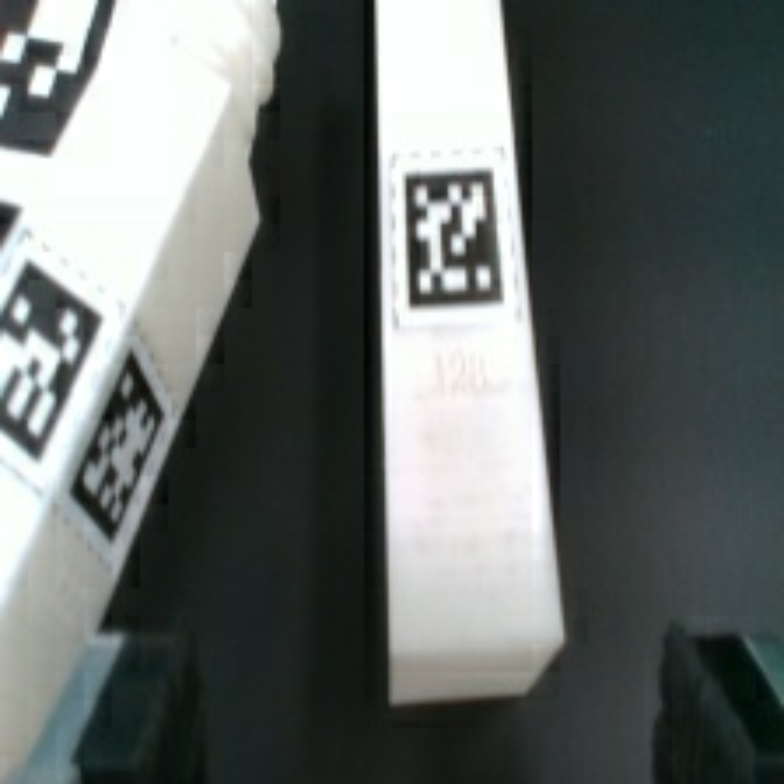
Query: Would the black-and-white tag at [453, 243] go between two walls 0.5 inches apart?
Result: No
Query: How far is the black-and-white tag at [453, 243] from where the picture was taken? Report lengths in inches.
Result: 4.6
